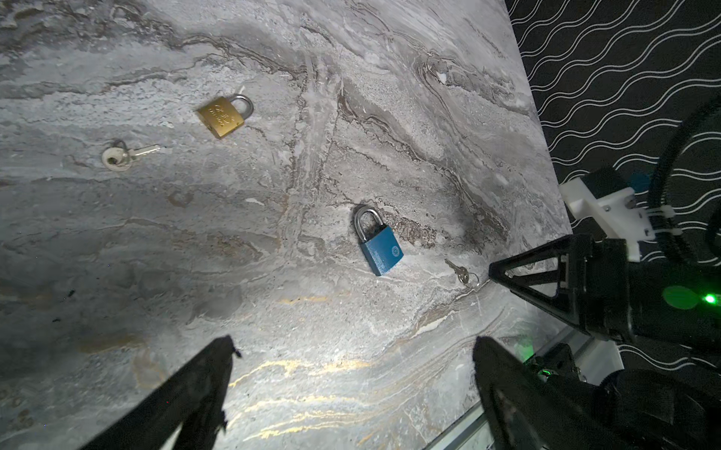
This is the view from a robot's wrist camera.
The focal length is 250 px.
<question>If the photo were a map with north at the top, would the blue padlock at <381, 249> be north of the brass padlock at <221, 117>?</question>
<answer>no</answer>
<question>Does moving the brass padlock at <221, 117> to the image centre require increasing its x-coordinate?</question>
<answer>yes</answer>
<question>A vertical partition drawn in the image halfway between the blue padlock at <381, 249> and the brass padlock at <221, 117> splits the picture in two. Which part holds the brass padlock at <221, 117>: left or right?</question>
<answer>left</answer>
